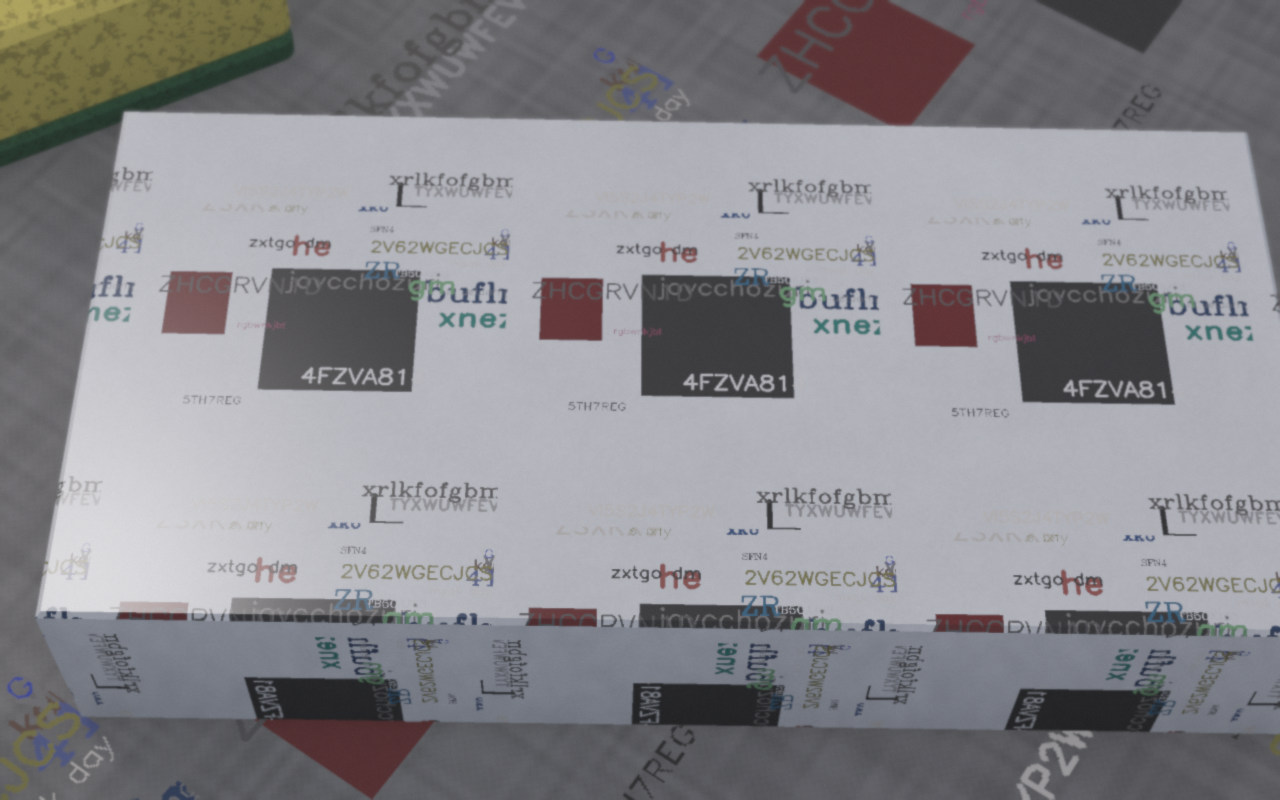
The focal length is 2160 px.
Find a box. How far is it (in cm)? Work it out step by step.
Pixel: (674, 427)
Opposite edges: (656, 724), (665, 122)
Span in pixels = √((665 − 656)² + (724 − 122)²) = 602 px
Actual span ≈ 9.9 cm
Distance = focal length × actual span / span in pixels = 2160 × 9.9 / 602 = 35.5 cm
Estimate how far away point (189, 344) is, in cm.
33.1
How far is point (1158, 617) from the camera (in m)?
0.309
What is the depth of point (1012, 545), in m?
0.315
